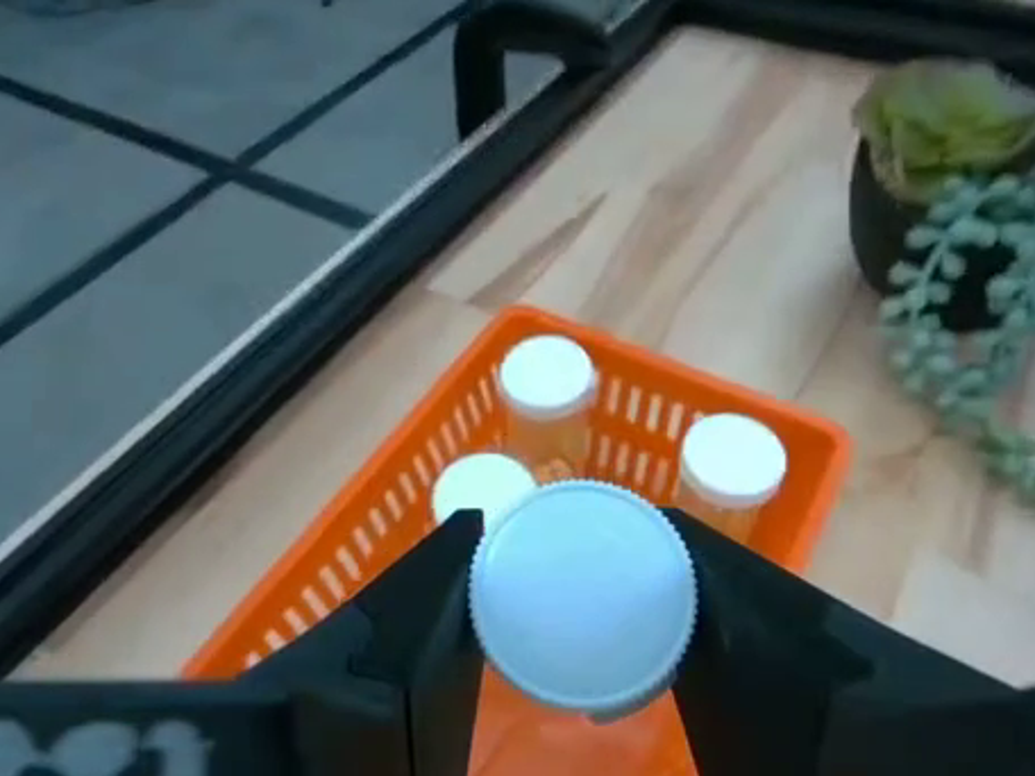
Question: Before I do anything, I need to know how wide the pill bottle is. Use m.
Answer: 0.026 m.

Question: Can you tell how far the basket is from the camera? Use m.
Answer: 0.204 m.

Question: Next, the distance between the pill bottle at pixel [582, 595] and the basket at pixel [373, 527]. Use m.
Answer: 0.129 m.

Question: How far from the camera would you say the pill bottle is? Use m.
Answer: 0.084 m.

